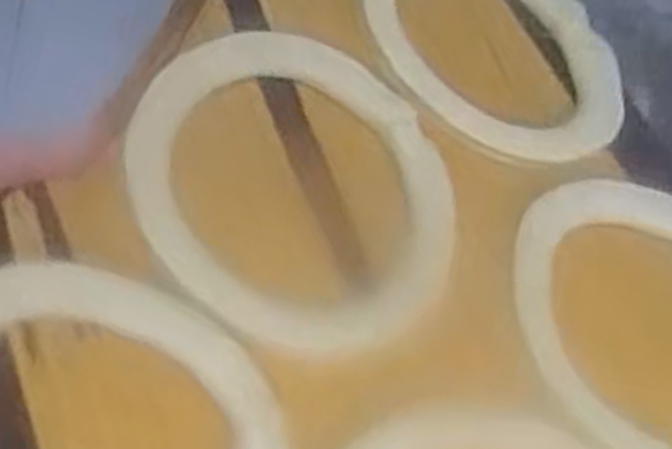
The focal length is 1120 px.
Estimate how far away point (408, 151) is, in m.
0.530
